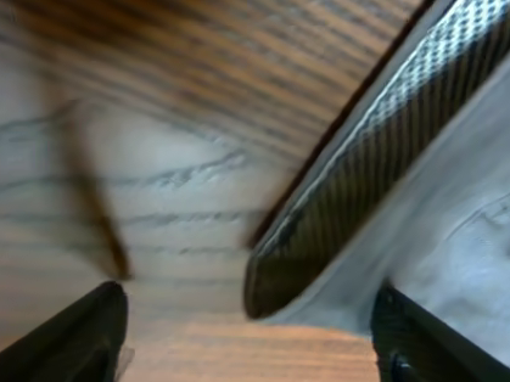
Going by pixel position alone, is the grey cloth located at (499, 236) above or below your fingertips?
above

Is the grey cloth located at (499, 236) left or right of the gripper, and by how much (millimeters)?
64mm right

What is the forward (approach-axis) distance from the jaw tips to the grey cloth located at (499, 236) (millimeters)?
12mm

